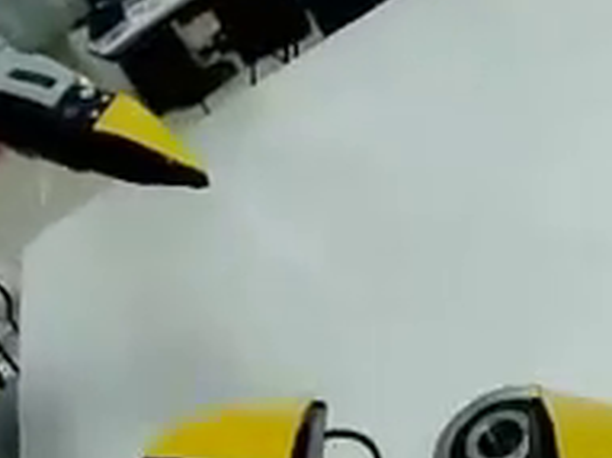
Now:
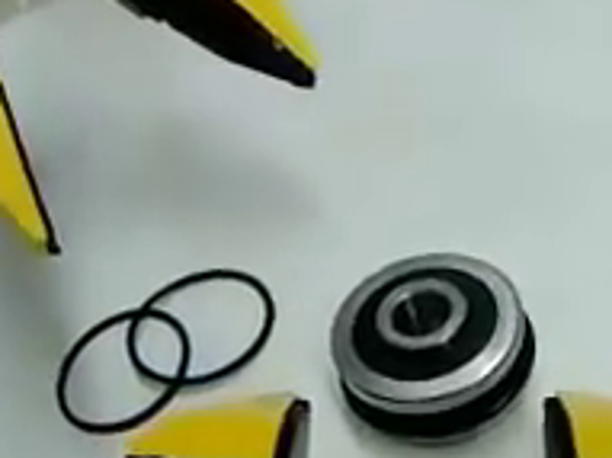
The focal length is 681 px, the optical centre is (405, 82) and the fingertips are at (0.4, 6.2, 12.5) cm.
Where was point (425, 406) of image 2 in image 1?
out of view
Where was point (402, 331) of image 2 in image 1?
[487, 455]
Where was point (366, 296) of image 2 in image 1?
[455, 432]
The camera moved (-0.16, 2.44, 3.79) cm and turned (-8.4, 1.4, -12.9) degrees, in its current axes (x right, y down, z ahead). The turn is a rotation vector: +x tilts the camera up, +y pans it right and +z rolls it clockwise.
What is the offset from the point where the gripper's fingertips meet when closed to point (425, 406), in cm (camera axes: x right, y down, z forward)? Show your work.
In image 1: out of view, so can't triangulate
Estimated depth: about 12.3 cm
Right of the camera: about 0.4 cm
Down from the camera: about 6.4 cm
Offset = (right, down, depth) - fingertips = (0.4, 6.4, 12.3) - (0.4, 6.2, 12.5) = (0.0, 0.2, -0.2) cm
Between the fingers? yes
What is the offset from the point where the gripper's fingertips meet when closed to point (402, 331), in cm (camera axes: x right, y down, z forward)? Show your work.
In image 1: (487, 455)
Lens distortion: too large to triangulate
Estimated depth: about 13.5 cm
Right of the camera: about -0.1 cm
Down from the camera: about 5.2 cm
Offset = (right, down, depth) - fingertips = (-0.1, 5.2, 13.5) - (0.4, 6.2, 12.5) = (-0.5, -1.0, 1.0) cm
Between the fingers? maybe
